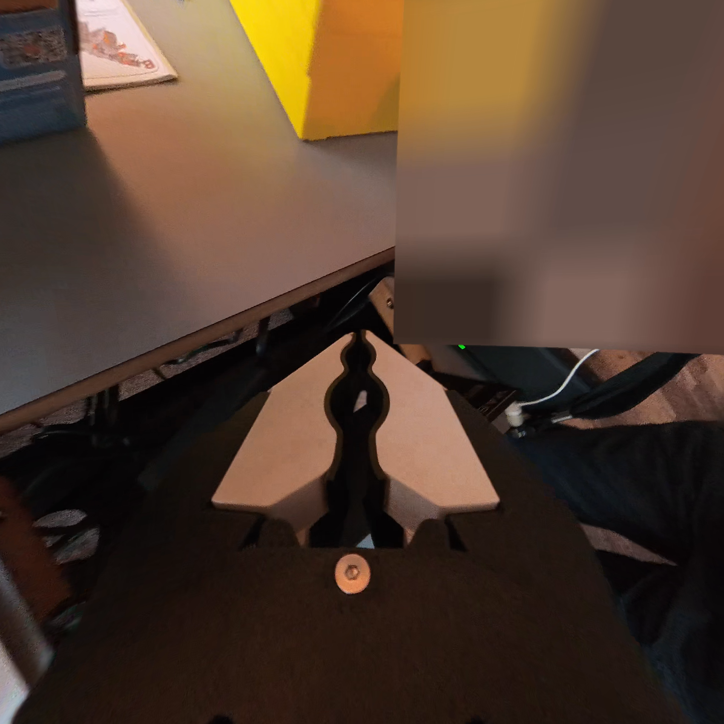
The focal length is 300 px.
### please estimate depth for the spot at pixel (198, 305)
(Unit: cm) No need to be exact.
19 cm

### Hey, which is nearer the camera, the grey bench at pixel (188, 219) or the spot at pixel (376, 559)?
the spot at pixel (376, 559)

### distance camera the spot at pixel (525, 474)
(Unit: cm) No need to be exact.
7 cm

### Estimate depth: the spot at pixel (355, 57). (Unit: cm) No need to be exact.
20 cm

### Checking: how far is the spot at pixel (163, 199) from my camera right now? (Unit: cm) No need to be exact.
20 cm

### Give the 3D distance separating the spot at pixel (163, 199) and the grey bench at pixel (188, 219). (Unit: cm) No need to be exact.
2 cm

